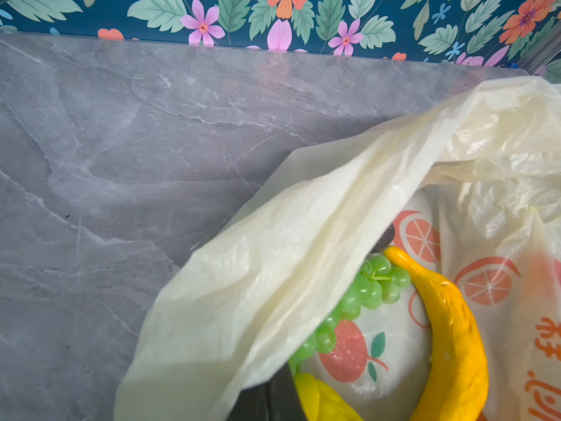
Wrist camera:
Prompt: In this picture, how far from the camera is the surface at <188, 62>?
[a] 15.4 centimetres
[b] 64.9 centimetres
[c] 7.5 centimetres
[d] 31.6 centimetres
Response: [d]

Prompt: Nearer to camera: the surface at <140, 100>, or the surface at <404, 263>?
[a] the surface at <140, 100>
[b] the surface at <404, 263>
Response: [b]

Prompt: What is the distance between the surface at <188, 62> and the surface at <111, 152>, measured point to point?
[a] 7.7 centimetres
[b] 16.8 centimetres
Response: [b]

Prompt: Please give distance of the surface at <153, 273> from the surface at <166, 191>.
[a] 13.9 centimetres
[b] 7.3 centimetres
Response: [b]

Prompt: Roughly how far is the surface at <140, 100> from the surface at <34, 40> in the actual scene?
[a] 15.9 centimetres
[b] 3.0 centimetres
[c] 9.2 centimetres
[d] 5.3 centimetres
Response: [a]

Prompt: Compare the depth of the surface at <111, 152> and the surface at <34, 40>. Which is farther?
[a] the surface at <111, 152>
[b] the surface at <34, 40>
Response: [b]

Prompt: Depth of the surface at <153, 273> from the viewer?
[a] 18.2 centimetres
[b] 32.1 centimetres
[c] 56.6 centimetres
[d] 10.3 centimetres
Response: [a]

